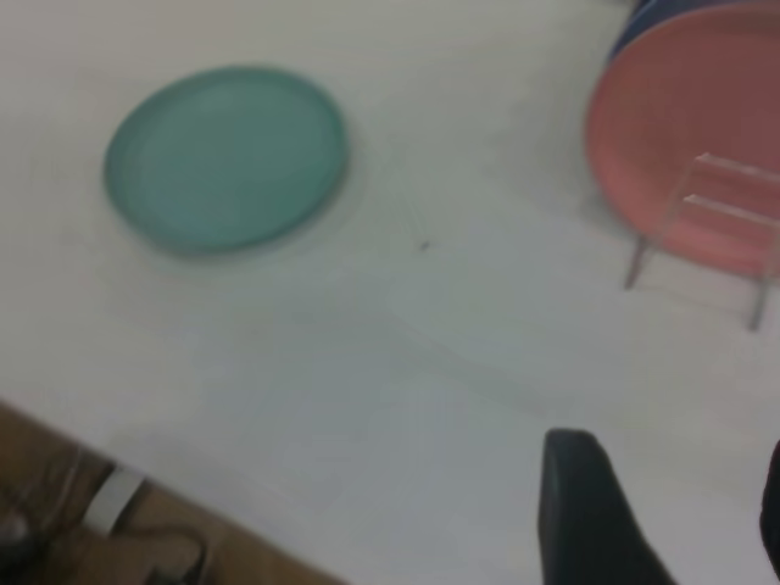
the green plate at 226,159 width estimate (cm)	20.5
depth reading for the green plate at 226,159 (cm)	63.9
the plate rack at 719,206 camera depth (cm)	51.8
